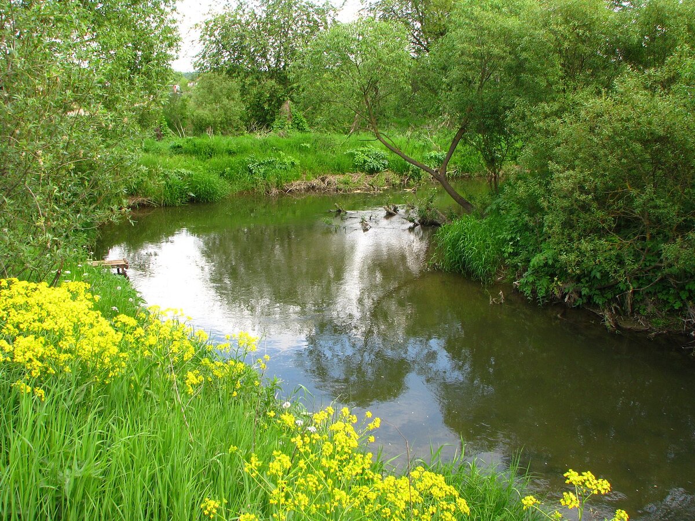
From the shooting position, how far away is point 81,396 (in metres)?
3.89

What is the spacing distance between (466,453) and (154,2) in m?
13.3

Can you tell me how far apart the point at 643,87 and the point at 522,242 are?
3676 millimetres

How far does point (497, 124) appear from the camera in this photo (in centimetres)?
1356

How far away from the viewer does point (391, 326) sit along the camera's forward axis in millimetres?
10219

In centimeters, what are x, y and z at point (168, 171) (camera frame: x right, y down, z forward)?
(-751, -374, 2303)

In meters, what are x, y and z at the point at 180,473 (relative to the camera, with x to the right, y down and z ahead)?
(-1.04, 1.33, 3.40)

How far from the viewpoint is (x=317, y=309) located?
36.1 ft

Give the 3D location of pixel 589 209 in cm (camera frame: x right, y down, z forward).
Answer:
(424, -90, 959)

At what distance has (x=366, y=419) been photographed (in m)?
6.84

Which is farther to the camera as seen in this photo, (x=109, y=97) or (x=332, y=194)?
(x=332, y=194)

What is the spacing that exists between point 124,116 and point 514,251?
829cm

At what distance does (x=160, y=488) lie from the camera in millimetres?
3268

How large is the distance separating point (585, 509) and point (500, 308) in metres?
5.86

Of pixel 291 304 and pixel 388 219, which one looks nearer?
pixel 291 304

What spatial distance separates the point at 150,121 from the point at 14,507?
13164mm

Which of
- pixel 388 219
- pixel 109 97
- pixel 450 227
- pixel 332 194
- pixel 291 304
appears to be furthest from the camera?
pixel 332 194

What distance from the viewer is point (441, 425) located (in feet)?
22.6

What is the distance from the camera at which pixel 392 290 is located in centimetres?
1222

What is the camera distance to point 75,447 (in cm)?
324

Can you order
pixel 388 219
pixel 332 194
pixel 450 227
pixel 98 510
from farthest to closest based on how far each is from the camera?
pixel 332 194 > pixel 388 219 > pixel 450 227 > pixel 98 510

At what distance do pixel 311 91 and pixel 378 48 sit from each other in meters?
2.20

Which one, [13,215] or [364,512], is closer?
[364,512]
